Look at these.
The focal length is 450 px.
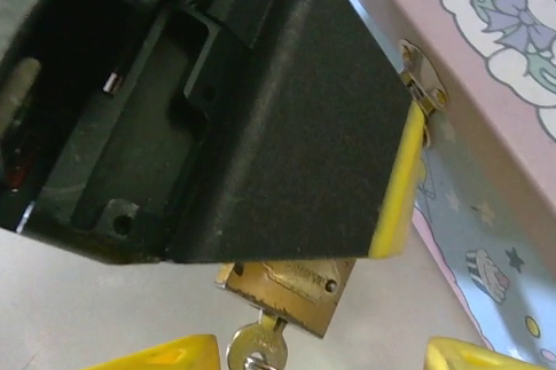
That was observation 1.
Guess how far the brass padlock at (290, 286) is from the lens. 10.2 centimetres.
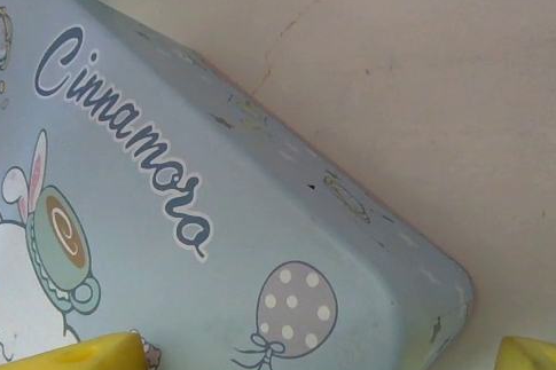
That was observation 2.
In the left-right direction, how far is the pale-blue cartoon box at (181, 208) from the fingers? Left: 3.0 centimetres.
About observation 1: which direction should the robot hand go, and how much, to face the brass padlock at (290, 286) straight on Left: 0.7 centimetres, up: 0.8 centimetres.
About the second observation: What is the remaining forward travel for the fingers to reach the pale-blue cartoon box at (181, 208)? 1.5 centimetres.
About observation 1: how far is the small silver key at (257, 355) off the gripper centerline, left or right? Left: 1.5 centimetres.
